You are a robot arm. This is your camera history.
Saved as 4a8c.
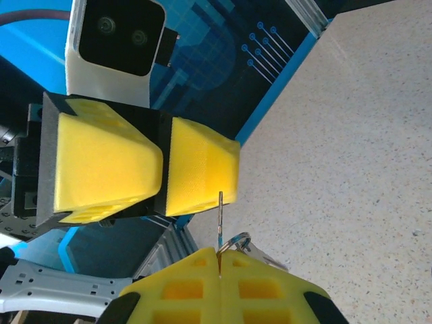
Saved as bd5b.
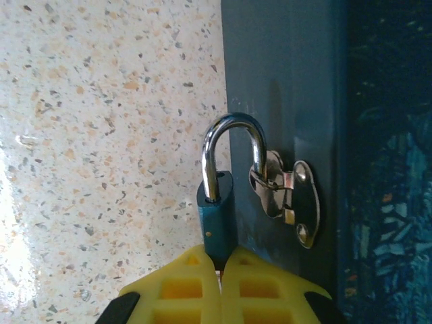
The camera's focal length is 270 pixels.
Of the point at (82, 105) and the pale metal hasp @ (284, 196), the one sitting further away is the point at (82, 105).
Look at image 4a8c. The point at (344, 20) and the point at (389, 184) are 49.1 centimetres apart.
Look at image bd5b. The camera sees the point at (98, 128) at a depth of 11.0 centimetres.
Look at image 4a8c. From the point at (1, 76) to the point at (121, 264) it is 74.2 centimetres.
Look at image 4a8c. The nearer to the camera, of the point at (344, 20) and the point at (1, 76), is the point at (1, 76).
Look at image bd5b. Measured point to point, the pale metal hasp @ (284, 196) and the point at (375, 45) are 4.4 centimetres apart.
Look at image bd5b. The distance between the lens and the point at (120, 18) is 10.6 centimetres.
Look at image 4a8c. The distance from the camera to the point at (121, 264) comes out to 80.4 centimetres.
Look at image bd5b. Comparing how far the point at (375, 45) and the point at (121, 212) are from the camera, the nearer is the point at (375, 45).
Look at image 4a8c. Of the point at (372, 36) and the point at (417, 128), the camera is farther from the point at (372, 36).
